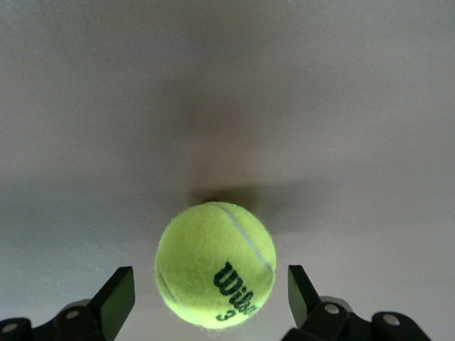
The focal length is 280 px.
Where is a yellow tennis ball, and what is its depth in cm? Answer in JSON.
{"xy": [215, 274], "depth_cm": 12.5}
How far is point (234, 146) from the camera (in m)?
0.152
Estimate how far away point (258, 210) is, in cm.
17.8
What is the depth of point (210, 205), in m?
0.149
